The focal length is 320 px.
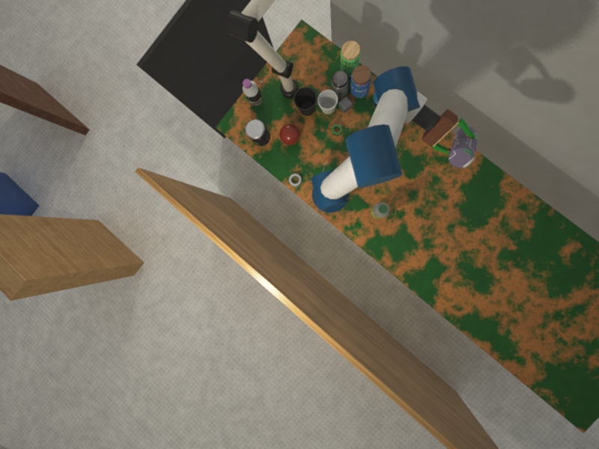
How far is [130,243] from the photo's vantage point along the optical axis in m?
2.154

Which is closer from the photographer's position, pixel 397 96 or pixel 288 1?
pixel 397 96

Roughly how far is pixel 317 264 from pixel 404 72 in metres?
1.327

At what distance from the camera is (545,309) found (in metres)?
1.154

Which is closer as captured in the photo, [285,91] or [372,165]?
[372,165]

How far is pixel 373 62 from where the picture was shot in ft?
5.174

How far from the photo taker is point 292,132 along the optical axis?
1.211 meters

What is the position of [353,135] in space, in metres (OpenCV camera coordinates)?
(0.121, -0.203, 0.730)

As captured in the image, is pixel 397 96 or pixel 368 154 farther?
pixel 397 96

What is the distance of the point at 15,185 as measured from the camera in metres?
2.240

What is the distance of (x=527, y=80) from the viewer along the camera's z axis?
1.017 metres

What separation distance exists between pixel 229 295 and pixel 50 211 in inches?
55.08

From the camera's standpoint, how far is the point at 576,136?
1070 millimetres

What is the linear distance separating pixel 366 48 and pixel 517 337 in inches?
53.80

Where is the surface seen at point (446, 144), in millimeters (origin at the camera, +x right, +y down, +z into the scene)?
(553, -300, 1211)

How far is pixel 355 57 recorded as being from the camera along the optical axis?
3.704ft

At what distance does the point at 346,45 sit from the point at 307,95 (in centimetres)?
21.6
